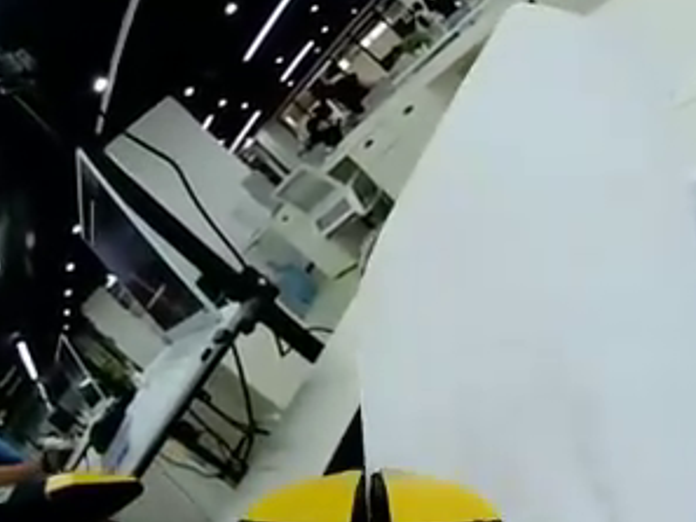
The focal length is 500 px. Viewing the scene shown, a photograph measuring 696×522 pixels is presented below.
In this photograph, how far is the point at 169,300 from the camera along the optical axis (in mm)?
604

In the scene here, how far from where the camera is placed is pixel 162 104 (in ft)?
15.71

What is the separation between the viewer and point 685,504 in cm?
12.0

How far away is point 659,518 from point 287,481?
0.38 meters

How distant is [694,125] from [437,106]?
90.60 inches

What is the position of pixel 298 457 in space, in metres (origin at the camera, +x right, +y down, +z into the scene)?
(-0.049, 0.192, 0.455)

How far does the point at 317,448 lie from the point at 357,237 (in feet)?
10.14

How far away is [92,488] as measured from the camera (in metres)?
0.19

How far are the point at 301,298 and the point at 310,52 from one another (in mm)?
3087

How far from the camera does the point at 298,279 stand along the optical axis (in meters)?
4.12

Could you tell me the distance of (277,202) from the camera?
3.72m

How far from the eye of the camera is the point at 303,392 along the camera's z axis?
22.95 inches

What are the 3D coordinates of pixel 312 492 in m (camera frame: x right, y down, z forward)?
(-0.007, 0.045, 0.088)

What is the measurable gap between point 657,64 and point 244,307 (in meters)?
0.53

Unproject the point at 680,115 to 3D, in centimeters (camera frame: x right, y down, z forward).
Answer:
(27.3, -12.0, 32.9)

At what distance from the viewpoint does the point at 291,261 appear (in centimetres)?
431.8

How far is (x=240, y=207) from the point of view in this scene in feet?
14.80

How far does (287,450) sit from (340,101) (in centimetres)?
501.8
